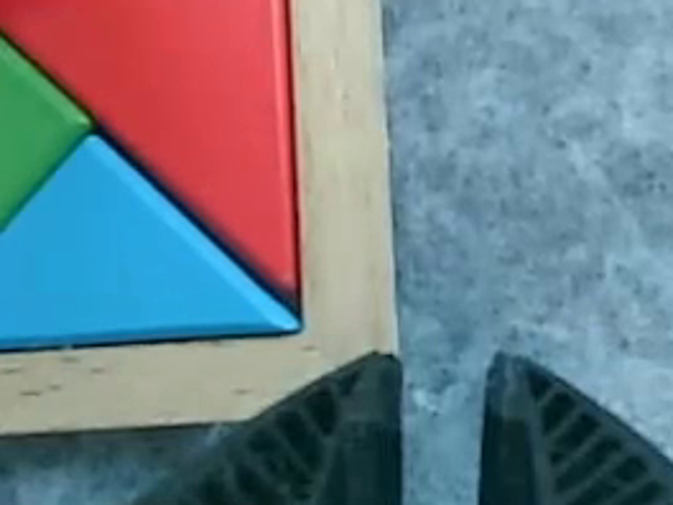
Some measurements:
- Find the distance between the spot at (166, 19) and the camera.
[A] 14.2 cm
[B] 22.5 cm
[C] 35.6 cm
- A
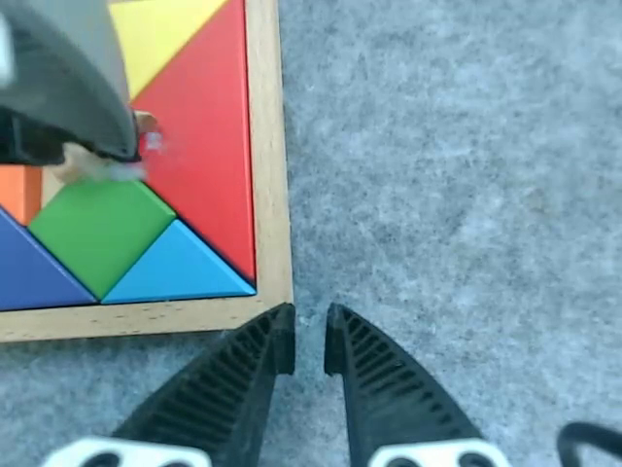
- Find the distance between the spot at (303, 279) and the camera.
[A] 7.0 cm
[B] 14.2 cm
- B
